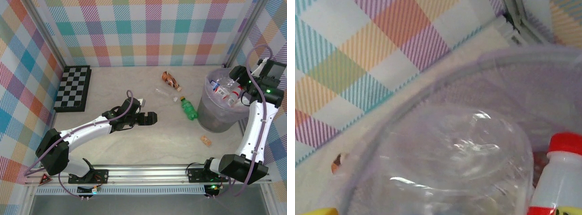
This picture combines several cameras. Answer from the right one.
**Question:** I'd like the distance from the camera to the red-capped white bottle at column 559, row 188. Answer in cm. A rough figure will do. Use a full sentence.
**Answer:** The red-capped white bottle at column 559, row 188 appears at a camera distance of 18 cm.

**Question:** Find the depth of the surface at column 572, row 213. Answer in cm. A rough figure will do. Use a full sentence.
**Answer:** The depth of the surface at column 572, row 213 is 8 cm.

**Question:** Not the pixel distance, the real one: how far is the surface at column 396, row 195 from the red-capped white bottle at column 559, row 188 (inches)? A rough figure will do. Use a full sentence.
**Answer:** The Euclidean distance from the surface at column 396, row 195 to the red-capped white bottle at column 559, row 188 measures 5 in.

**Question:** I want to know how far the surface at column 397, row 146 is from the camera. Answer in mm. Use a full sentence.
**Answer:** The range from the camera to the surface at column 397, row 146 is 220 mm.

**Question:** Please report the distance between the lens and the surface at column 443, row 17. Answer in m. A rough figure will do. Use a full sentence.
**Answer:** In camera coordinates, the surface at column 443, row 17 has a depth of 0.57 m.

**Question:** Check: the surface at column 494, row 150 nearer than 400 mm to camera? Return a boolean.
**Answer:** True

